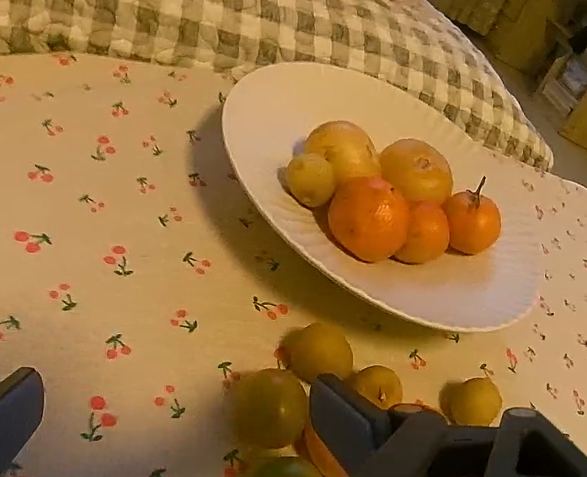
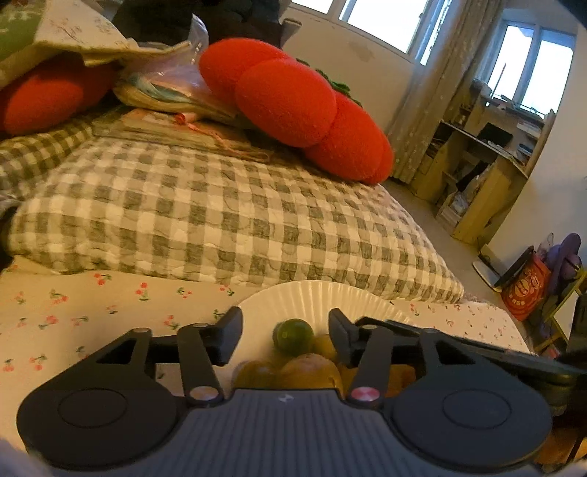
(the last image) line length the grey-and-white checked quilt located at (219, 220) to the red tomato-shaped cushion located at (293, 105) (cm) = 16.4
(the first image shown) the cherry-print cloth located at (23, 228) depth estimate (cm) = 21.7
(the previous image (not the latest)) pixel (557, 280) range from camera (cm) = 38.9
